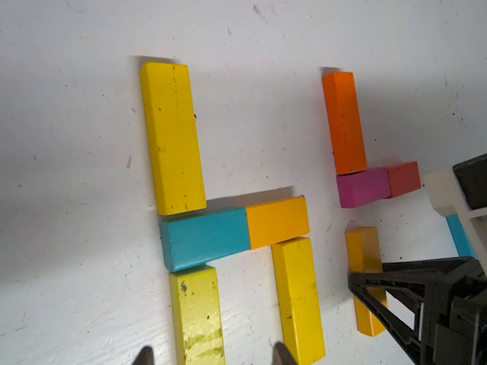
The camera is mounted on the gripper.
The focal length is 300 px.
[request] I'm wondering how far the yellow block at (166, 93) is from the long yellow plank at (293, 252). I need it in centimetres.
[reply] The distance is about 14.4 cm.
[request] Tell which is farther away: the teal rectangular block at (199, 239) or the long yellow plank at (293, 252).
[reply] My answer is the long yellow plank.
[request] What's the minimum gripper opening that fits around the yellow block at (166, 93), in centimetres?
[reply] Roughly 3.1 cm.
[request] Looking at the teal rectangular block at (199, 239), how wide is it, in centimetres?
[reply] About 2.8 cm across.
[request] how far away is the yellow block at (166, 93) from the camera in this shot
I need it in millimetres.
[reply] Depth: 188 mm.
